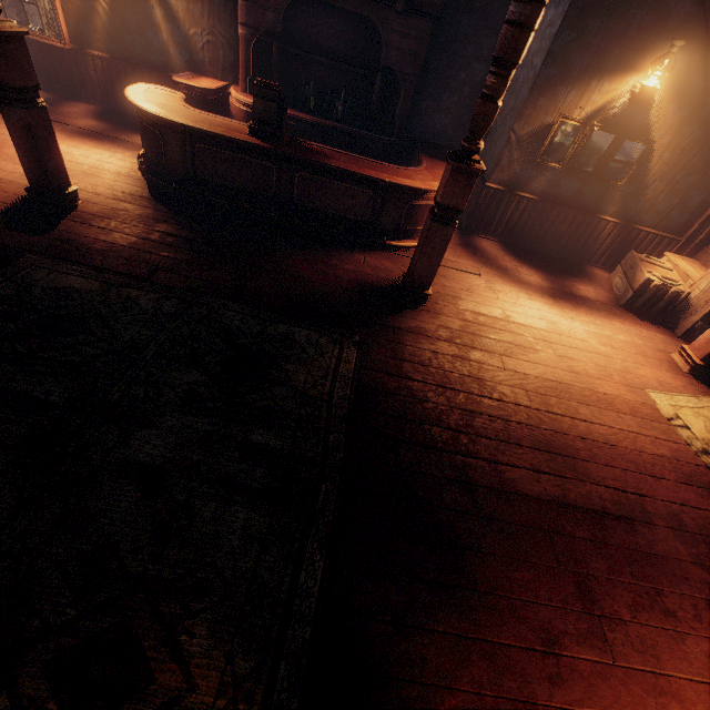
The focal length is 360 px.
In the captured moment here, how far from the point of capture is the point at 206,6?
5871mm

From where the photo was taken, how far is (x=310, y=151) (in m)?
4.78

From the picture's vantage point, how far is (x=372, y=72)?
5.89 metres

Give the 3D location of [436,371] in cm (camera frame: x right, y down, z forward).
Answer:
(85, 17, 370)

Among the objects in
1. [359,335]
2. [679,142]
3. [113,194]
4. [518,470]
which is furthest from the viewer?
[679,142]

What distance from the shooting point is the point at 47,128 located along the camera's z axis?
379 cm

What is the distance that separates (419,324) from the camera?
13.8ft

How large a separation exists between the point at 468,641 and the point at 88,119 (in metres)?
9.18

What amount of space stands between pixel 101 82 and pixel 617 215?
9.77 metres

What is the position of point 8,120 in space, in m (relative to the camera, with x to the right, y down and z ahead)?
(-3.52, -2.38, 3.60)

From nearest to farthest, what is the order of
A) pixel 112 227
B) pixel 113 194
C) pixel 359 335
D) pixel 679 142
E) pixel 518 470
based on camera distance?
pixel 518 470 < pixel 359 335 < pixel 112 227 < pixel 113 194 < pixel 679 142

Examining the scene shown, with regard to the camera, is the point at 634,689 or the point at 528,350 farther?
the point at 528,350

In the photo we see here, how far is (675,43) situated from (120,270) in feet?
24.4

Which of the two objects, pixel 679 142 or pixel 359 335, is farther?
pixel 679 142

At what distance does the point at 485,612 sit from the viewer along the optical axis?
87.1 inches

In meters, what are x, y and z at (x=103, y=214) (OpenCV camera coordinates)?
(-3.10, -1.73, 4.38)

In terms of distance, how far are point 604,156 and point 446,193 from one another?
3847mm

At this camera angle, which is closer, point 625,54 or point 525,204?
point 625,54

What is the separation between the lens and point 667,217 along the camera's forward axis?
20.0 feet

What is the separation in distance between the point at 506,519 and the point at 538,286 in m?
4.14

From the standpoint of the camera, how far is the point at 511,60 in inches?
114

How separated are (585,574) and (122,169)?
7296 millimetres

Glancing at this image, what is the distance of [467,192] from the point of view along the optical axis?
3.58 m
